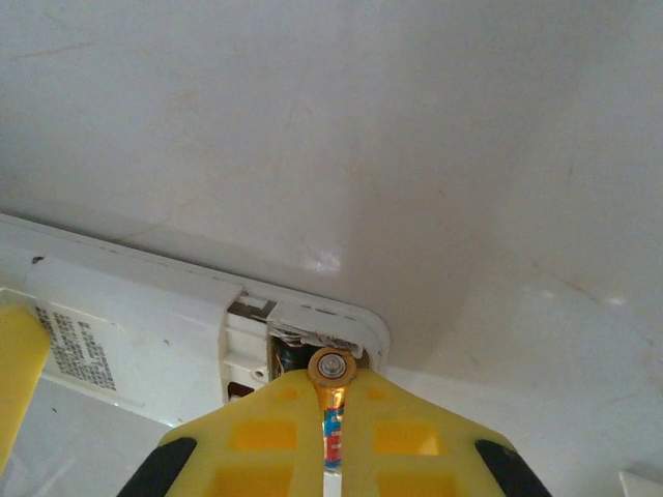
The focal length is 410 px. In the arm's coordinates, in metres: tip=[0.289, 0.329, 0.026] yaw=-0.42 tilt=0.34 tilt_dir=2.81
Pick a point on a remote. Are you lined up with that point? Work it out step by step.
Remote: pixel (146, 316)
Going straight down, the gripper lands at: (350, 360)
Offset right in the image ~ -0.046 m
Offset up in the image ~ 0.015 m
Image right, in the arm's axes = (cos(yaw), sin(yaw)) = (cos(-0.42), sin(-0.42)) = (0.913, -0.408)
Image up, in the arm's axes = (-sin(yaw), cos(yaw)) = (0.408, 0.913)
Move = offset right * image right + offset up * image up = -0.046 * (0.913, -0.408) + 0.015 * (0.408, 0.913) = (-0.036, 0.032) m
New position = tip + move = (0.289, 0.329) + (-0.036, 0.032) = (0.253, 0.361) m
Distance to move = sqrt((-0.036)**2 + 0.032**2) = 0.048 m
Lined up (within 0.02 m)? 0.048 >= 0.02, so no
